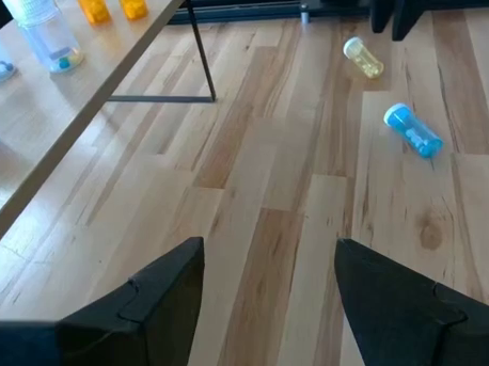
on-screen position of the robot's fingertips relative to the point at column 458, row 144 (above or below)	Below.
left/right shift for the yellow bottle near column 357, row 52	Right: 13.9 cm.
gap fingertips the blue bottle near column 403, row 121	31.5 cm.
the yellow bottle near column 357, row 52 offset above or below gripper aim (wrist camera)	Up: 7.7 cm.
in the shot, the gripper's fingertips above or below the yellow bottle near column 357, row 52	Below.
